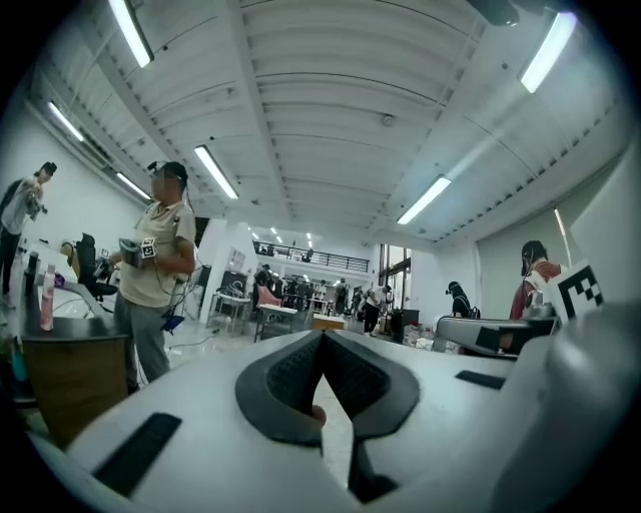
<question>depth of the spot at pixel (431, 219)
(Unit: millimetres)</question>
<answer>2609</answer>
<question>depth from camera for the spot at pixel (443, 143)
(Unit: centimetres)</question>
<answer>118.8</answer>
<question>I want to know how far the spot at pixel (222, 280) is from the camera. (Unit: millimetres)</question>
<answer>3112</answer>
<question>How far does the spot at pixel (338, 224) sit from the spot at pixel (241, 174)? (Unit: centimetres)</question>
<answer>231.1</answer>
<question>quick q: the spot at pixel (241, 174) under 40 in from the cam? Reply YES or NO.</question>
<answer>NO</answer>
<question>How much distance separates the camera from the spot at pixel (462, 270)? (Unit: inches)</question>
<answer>101.0</answer>
